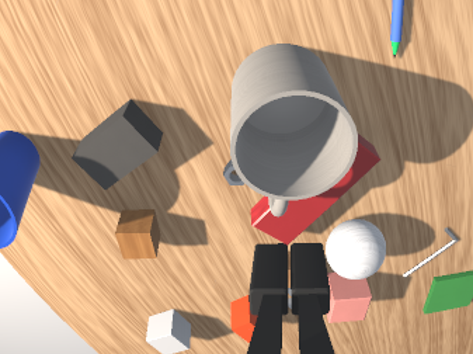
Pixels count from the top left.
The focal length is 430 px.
distance from camera to the mug @ (289,128)? Roughly is fine.
about 34 cm

Is the block @ (118,145) to your left, gripper-wise? Reply YES or NO.
YES

does the ball fall within 60 cm of gripper tips
Reply YES or NO.
YES

How far away along the pointing direction is the nut from the gripper fingertips? Roughly is fine.
about 23 cm

Can you confirm the jaws are lined up with the nut to within 4 cm? Reply YES or NO.
NO

